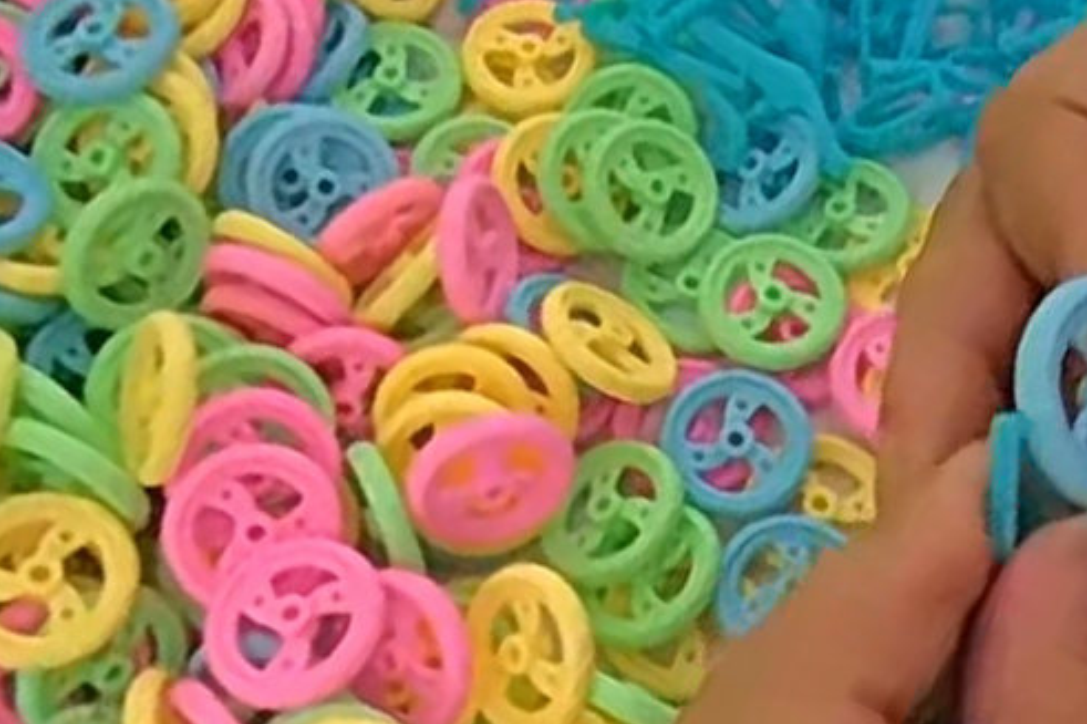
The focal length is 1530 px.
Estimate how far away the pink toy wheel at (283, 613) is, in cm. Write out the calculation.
Edges: (204, 623), (385, 623)
Real size: about 3.1 cm
Apparent size = 385 - 204 = 181 px
Depth = focal length * real size / apparent size = 1530 * 3.1 / 181 = 26.2 cm
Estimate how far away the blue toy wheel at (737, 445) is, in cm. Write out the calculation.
Edges: (659, 445), (814, 445)
Real size: about 3.0 cm
Apparent size = 814 - 659 = 155 px
Depth = focal length * real size / apparent size = 1530 * 3.0 / 155 = 29.6 cm
